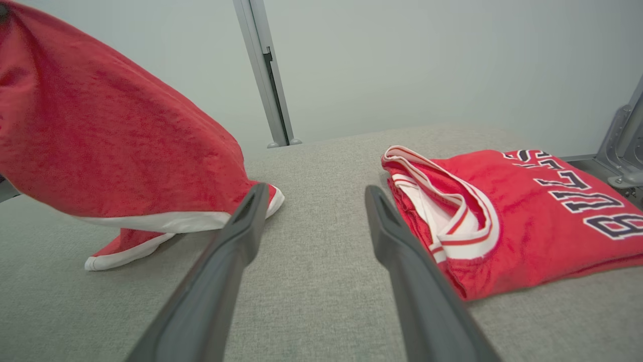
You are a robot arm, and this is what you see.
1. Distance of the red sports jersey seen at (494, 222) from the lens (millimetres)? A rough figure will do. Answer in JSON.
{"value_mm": 194}
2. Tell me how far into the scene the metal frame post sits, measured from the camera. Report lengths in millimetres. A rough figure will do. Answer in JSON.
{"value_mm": 577}
